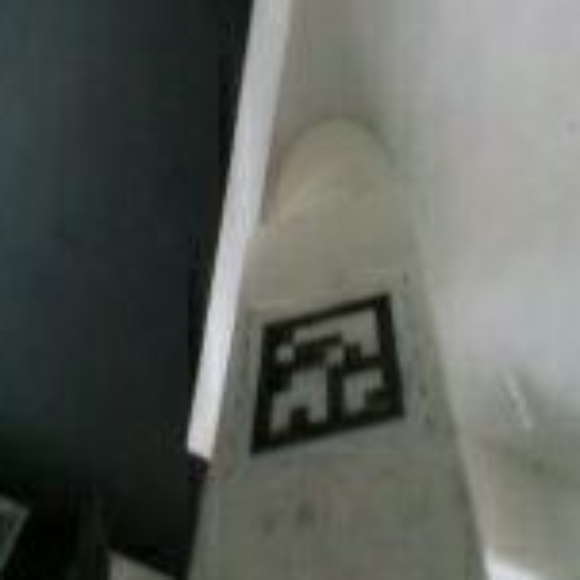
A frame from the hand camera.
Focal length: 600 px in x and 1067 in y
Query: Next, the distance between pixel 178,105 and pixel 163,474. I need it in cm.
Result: about 6 cm
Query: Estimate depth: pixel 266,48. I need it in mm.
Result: about 110 mm
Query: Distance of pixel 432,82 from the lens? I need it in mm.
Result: about 134 mm
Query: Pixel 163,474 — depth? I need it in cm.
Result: about 17 cm
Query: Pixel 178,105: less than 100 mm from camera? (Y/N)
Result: N
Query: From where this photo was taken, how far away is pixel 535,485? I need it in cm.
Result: about 16 cm
